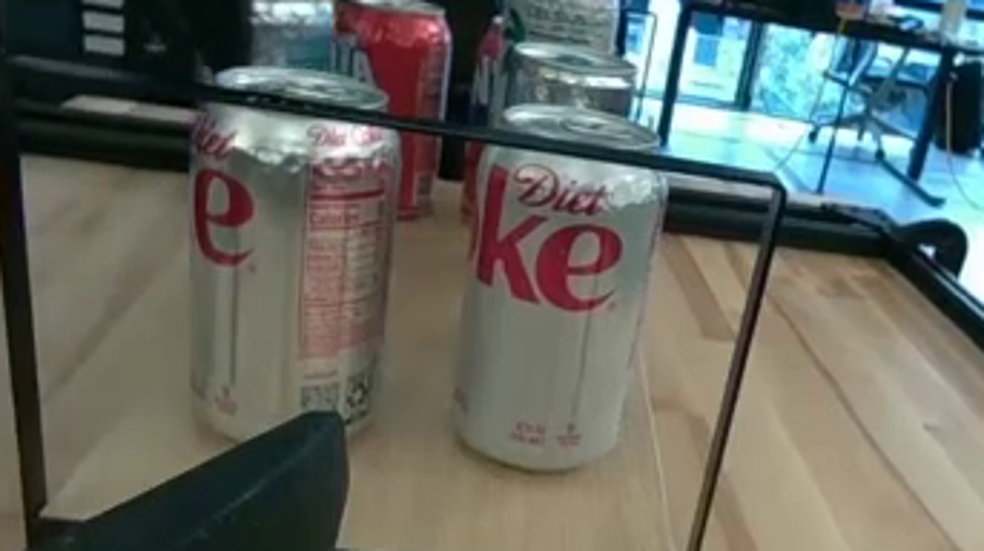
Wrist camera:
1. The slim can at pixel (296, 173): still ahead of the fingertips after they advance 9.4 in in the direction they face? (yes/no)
No.
